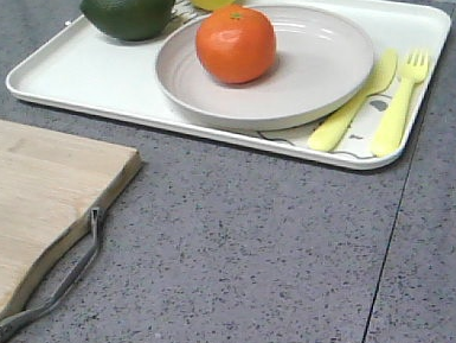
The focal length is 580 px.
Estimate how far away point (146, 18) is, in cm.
57.9
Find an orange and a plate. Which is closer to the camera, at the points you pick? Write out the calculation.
Orange: pixel (236, 40), depth ≈ 50.0 cm
Plate: pixel (326, 55), depth ≈ 57.2 cm
Comparison: 50.0 < 57.2
Answer: orange
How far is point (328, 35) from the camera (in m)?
0.590
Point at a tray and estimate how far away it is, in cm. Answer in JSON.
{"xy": [85, 72], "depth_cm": 57.0}
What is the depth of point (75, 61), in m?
0.588
